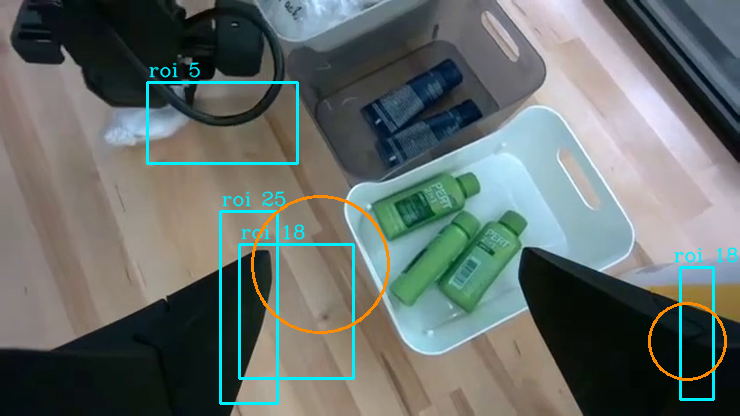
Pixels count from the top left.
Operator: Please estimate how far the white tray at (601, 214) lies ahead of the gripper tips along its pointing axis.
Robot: It's 18.6 cm.
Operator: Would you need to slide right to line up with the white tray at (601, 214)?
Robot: Yes.
